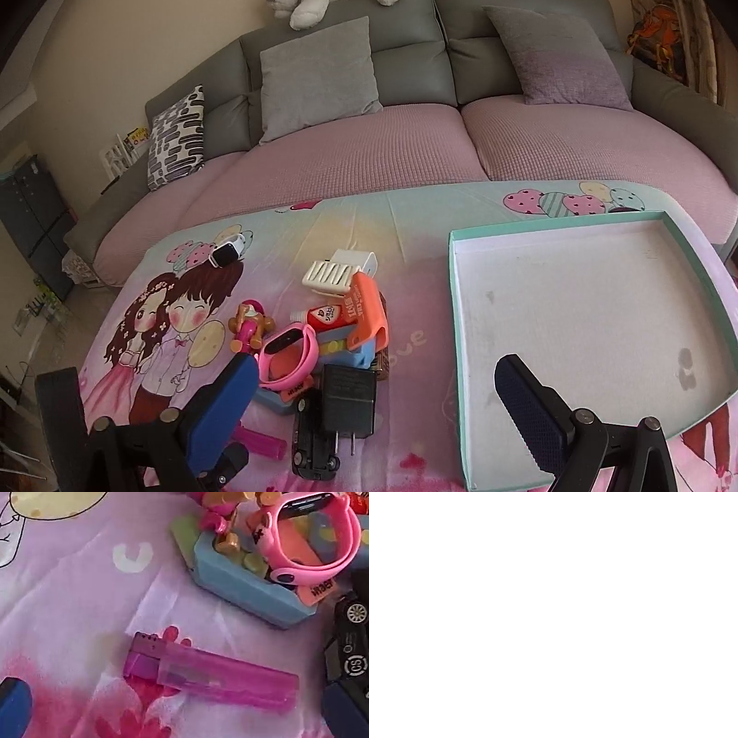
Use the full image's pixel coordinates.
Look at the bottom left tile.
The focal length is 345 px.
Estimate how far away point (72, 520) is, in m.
0.179
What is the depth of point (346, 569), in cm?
18.3
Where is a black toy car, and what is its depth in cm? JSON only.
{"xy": [352, 651], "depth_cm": 14.3}
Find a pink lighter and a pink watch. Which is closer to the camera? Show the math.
Pink lighter: at (211, 672), depth ~ 14.3 cm
Pink watch: at (306, 527), depth ~ 18.8 cm
Comparison: 14.3 < 18.8
Closer: pink lighter
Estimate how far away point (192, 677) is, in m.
0.141
